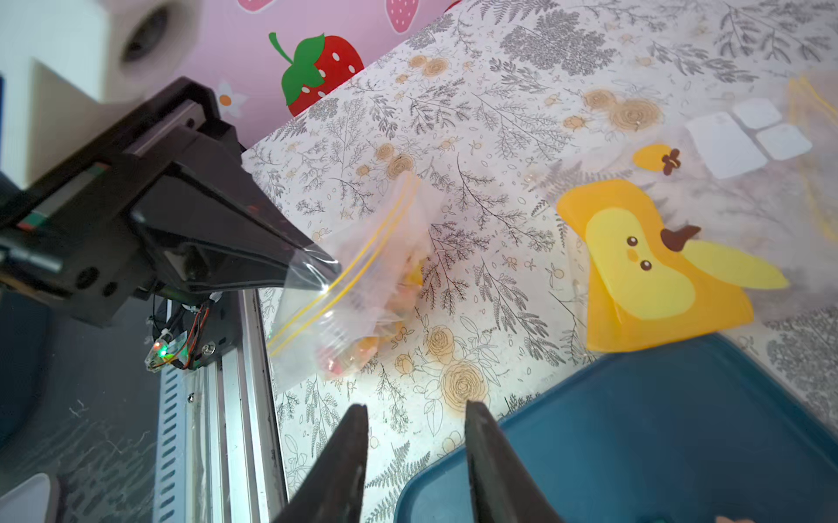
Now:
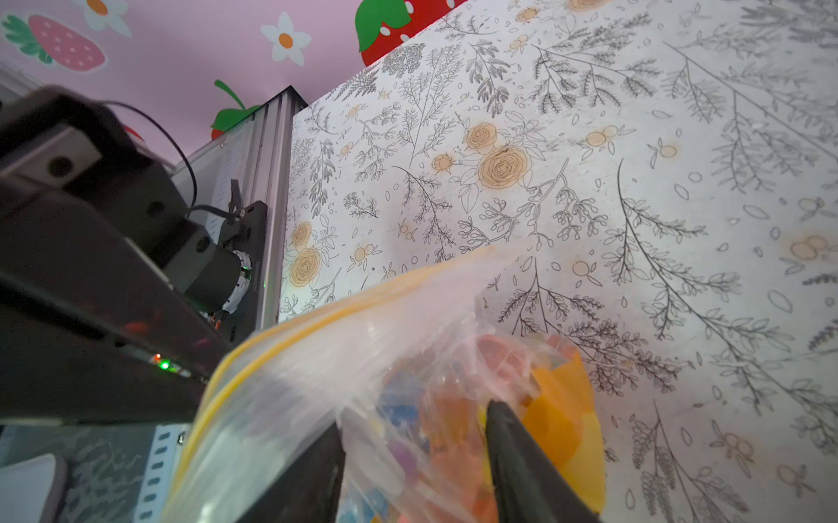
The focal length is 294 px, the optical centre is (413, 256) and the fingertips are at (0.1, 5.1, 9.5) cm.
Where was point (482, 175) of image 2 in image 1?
[389, 173]
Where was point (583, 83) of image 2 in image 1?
[436, 116]
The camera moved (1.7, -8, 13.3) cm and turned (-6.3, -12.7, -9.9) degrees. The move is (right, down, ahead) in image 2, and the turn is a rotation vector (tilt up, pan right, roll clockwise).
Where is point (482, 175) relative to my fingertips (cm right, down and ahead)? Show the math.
In image 1: (389, 173)
Lens distortion: small, but non-square pixels can throw off triangulation
Depth: about 24.0 cm
Right of the camera: about 5.6 cm
Down from the camera: about -6.1 cm
Offset = (right, down, depth) - fingertips = (5.6, -6.1, 24.0) - (0.1, 5.1, 9.5) = (5.5, -11.2, 14.5) cm
Would closing now pinch that exact spot? no
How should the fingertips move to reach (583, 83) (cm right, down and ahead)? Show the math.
In image 1: (436, 116)
Lens distortion: small, but non-square pixels can throw off triangulation
Depth: about 23.2 cm
Right of the camera: about 13.5 cm
Down from the camera: about -12.8 cm
Offset = (right, down, depth) - fingertips = (13.5, -12.8, 23.2) - (0.1, 5.1, 9.5) = (13.4, -17.9, 13.7) cm
Would closing now pinch that exact spot? no
